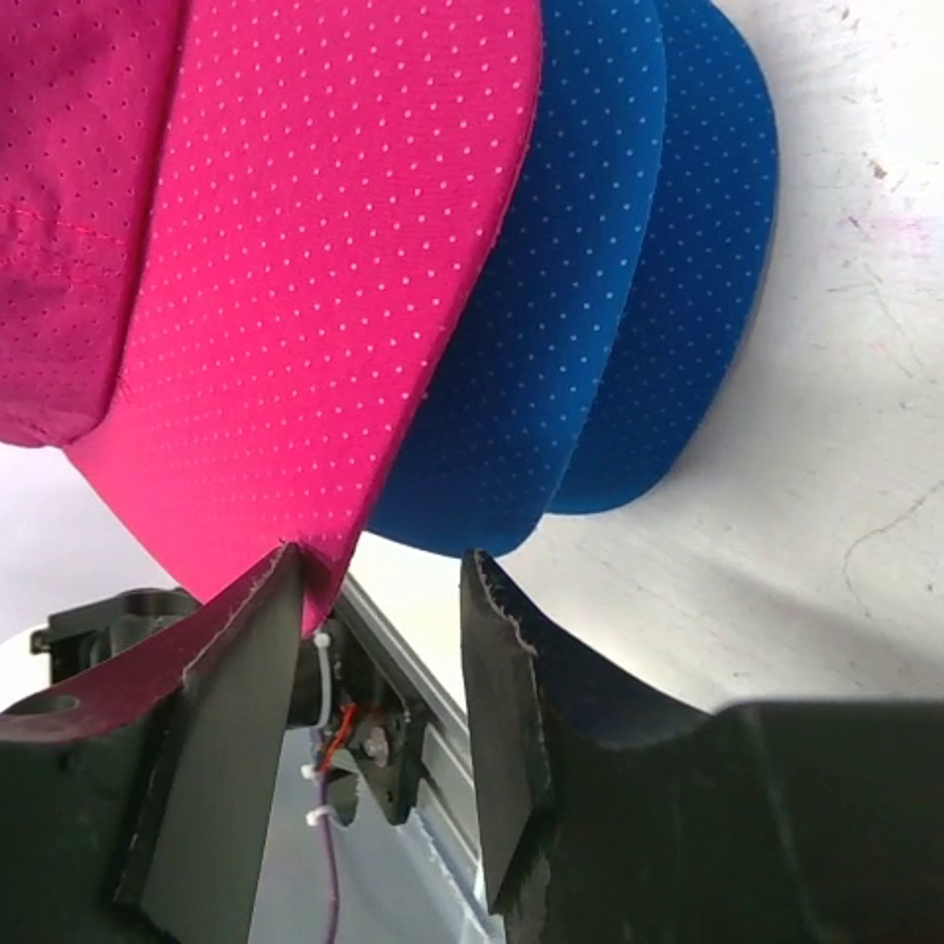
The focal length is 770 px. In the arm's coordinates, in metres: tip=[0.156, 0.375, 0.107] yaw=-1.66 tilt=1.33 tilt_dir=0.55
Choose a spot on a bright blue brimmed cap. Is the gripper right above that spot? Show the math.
Bright blue brimmed cap: at (628, 295)
Where the gripper would land: (730, 557)
Offset right in the image: about 0.014 m (measured in the arm's xy plane; from this camera angle, the point appears left of the landing spot)
Offset up in the image: about 0.054 m
Image right, in the arm's axes = (cos(yaw), sin(yaw)) = (cos(-1.66), sin(-1.66)) = (-0.089, -0.996)
Image up, in the arm's axes = (-sin(yaw), cos(yaw)) = (0.996, -0.089)
Move = offset right * image right + offset up * image up = 0.014 * (-0.089, -0.996) + 0.054 * (0.996, -0.089) = (0.053, -0.019) m
Goal = tip + move = (0.156, 0.375) + (0.053, -0.019) = (0.209, 0.356) m
Distance to move = sqrt(0.053^2 + (-0.019)^2) = 0.056 m
Lined up (within 0.02 m)? 0.056 >= 0.02, so no
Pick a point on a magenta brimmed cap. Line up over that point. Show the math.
Magenta brimmed cap: at (313, 236)
Where the gripper would land: (730, 557)
Offset right in the image: about 0.010 m (measured in the arm's xy plane; from this camera angle, the point appears left of the landing spot)
Offset up in the image: about 0.059 m
Image right, in the arm's axes = (cos(yaw), sin(yaw)) = (cos(-1.66), sin(-1.66)) = (-0.089, -0.996)
Image up, in the arm's axes = (-sin(yaw), cos(yaw)) = (0.996, -0.089)
Move = offset right * image right + offset up * image up = 0.010 * (-0.089, -0.996) + 0.059 * (0.996, -0.089) = (0.058, -0.015) m
Goal = tip + move = (0.156, 0.375) + (0.058, -0.015) = (0.214, 0.360) m
Distance to move = sqrt(0.058^2 + (-0.015)^2) = 0.060 m
Lined up to begin with (within 0.02 m)? 0.060 >= 0.02, so no
